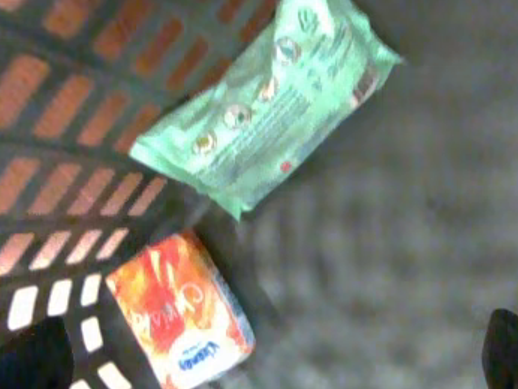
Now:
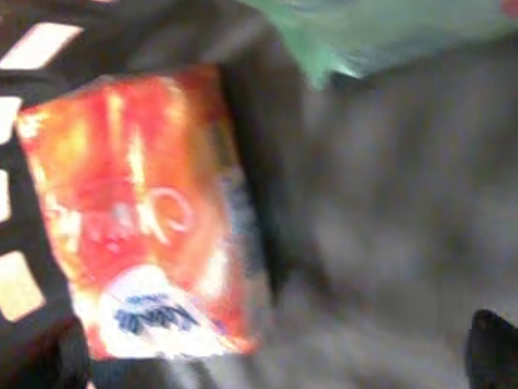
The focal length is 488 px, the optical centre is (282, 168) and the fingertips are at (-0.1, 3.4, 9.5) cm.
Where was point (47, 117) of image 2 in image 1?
[122, 273]
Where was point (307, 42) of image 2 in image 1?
[230, 199]
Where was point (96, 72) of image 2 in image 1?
[135, 249]
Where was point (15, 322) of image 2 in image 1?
out of view
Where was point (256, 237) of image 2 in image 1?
[234, 297]
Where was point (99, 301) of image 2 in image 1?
[168, 358]
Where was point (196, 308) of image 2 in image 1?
[217, 337]
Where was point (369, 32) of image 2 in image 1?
[246, 189]
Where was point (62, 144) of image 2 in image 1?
[132, 282]
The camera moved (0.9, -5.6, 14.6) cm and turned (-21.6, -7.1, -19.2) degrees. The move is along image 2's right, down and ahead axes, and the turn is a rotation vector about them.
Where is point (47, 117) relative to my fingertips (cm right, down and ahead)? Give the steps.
Same point in image 1: (122, 273)
Lens distortion: small
Without the rotation = (122, 273) rotated by (21.6, 7.1, 19.2) degrees = (191, 42)
Parallax in x = 191 - 47 = 144 px
Pixels from centre = 191 - 282 = -91 px
Depth = (focal length * move right - pixels from centre * move ahead) / parallax = (488 * 0.9 - (-91) * 14.6) / 144 = (439.2 - (-1328.6)) / 144 = 1767.8 / 144 = 12.3 cm
Right of the camera = (x - centre x) * depth / focal length = (47 - 282) * 12.3 / 488 = -5.9 cm
Down from the camera = (y - centre y) * depth / focal length = (117 - 168) * 12.3 / 488 = -1.3 cm
Offset = (right, down, depth) - fingertips = (-5.9, -1.3, 12.3) - (-0.1, 3.4, 9.5) = (-5.8, -4.7, 2.8) cm
Between the fingers? no
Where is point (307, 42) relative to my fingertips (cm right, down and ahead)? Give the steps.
Same point in image 1: (230, 199)
Lens distortion: small
Without the rotation = (230, 199) rotated by (21.6, 7.1, 19.2) degrees = (313, 4)
Parallax in y = 4 - 42 = -38 px
Pixels from centre = 4 - 168 = -164 px
Depth = (focal length * move down - pixels from centre * move ahead) / parallax = (488 * (-5.6) - (-164) * 14.6) / (-38) = (-2732.8 - (-2394.4)) / (-38) = -338.4 / (-38) = 8.9 cm
Right of the camera = (x - centre x) * depth / focal length = (307 - 282) * 8.9 / 488 = 0.5 cm
Down from the camera = (y - centre y) * depth / focal length = (42 - 168) * 8.9 / 488 = -2.3 cm
Offset = (right, down, depth) - fingertips = (0.5, -2.3, 8.9) - (-0.1, 3.4, 9.5) = (0.6, -5.7, -0.6) cm
Between the fingers? no
